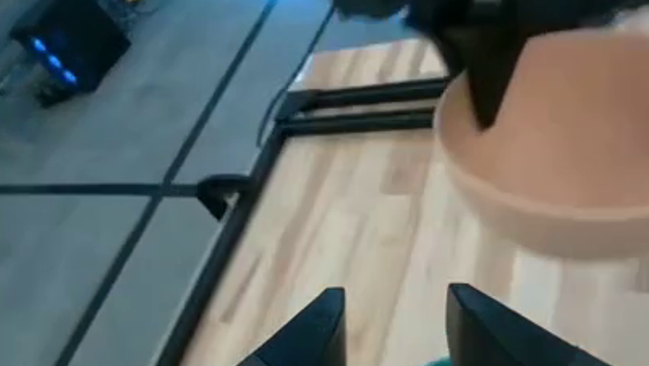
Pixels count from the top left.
the spot at (525, 340)-the spot at (91, 136) closer to camera: the spot at (525, 340)
the spot at (156, 104) depth (from camera): 292 cm
depth reading for the spot at (185, 204): 225 cm
